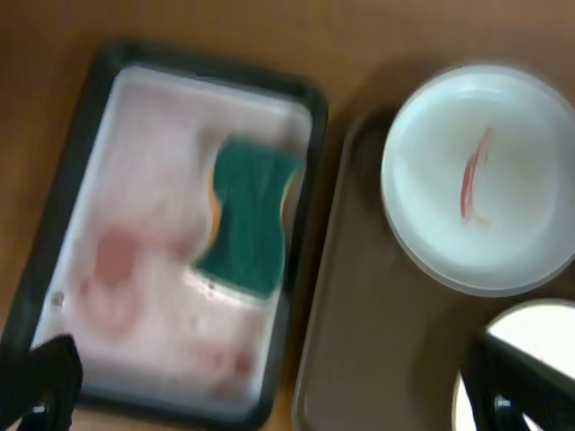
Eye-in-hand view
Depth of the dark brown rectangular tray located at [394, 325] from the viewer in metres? I'd say 0.319 metres.
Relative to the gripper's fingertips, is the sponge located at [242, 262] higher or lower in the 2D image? In the 2D image, the sponge located at [242, 262] appears higher than the gripper's fingertips.
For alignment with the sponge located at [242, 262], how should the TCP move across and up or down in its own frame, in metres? Shift 0.023 metres left and 0.085 metres down.
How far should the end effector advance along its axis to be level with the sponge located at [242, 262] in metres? Roughly 0.171 metres.
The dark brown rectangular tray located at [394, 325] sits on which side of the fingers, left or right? From what I can see, right.
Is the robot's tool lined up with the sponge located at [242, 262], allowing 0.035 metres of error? No.
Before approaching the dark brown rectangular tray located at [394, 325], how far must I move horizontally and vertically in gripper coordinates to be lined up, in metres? Go 0.099 metres right and 0.148 metres down.
